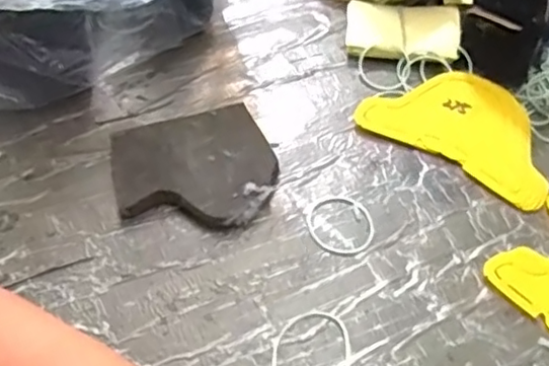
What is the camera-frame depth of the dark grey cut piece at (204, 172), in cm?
46.1
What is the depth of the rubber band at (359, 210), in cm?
45.9
